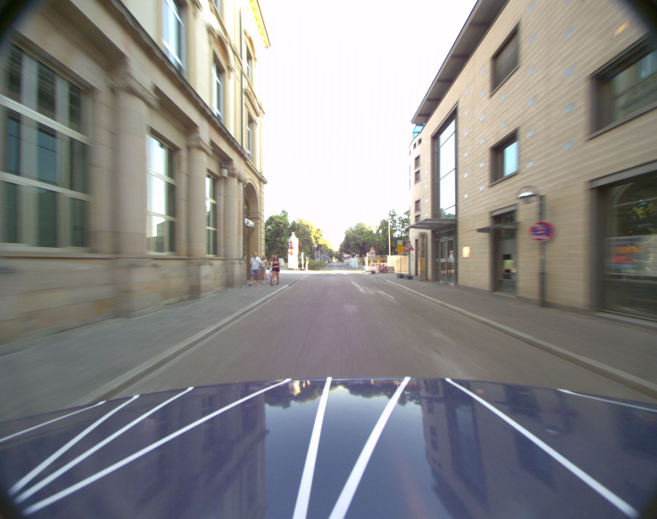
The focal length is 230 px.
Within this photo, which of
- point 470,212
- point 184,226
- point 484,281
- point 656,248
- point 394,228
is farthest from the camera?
point 394,228

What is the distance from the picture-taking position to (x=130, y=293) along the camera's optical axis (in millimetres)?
5524

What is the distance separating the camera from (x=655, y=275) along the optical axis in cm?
471

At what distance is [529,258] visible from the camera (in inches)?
292

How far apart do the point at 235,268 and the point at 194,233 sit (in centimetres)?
332

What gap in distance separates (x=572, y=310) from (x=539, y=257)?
5.60 ft

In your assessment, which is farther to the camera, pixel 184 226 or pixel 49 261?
pixel 184 226

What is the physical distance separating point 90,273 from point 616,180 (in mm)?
11936

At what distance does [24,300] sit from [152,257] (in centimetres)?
334

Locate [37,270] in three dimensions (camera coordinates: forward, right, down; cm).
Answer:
(423, -535, 15)

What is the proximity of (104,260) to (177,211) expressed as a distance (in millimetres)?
3147

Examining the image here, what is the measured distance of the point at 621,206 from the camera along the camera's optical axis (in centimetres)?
642

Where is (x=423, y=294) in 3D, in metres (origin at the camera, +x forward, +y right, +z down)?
(10.90, 4.43, 1.52)

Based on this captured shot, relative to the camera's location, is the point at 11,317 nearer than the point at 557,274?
Yes

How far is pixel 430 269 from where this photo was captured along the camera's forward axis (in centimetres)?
1516

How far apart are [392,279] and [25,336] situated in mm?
17386

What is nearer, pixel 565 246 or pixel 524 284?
pixel 565 246

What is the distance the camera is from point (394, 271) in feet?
83.1

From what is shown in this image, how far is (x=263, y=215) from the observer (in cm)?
1649

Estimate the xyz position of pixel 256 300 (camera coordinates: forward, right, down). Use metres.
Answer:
(9.11, -2.90, 1.51)

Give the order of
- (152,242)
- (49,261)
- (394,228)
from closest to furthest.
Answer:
(49,261) < (152,242) < (394,228)

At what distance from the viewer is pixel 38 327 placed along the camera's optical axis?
413 cm

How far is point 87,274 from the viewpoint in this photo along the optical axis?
5054 mm
